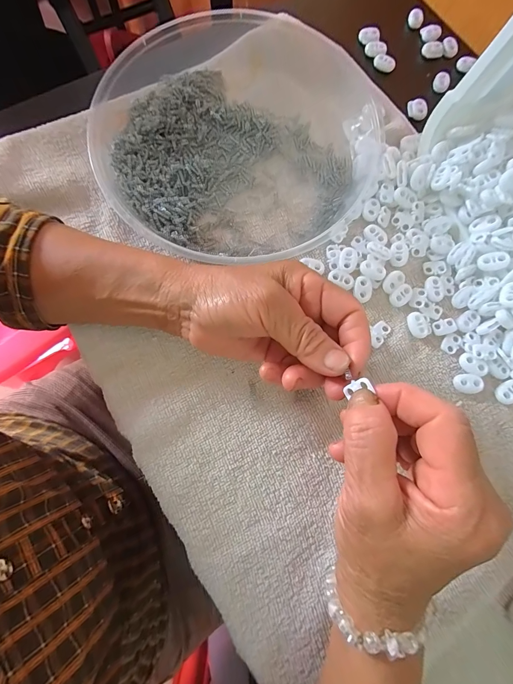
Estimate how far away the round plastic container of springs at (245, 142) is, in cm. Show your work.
Edge pixels: (86, 136), (384, 136)
True size ≈ 25.8 cm
Size in pixels = 384 − 86 = 298 px
Focal length ≈ 310 px
Depth = focal length × true size / size in pixels = 310 × 25.8 / 298 = 26.8 cm
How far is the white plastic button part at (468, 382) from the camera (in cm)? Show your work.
Edge pixels: (453, 383), (484, 383)
True size ≈ 2.5 cm
Size in pixels = 484 − 453 = 31 px
Depth = focal length × true size / size in pixels = 310 × 2.5 / 31 = 25.0 cm
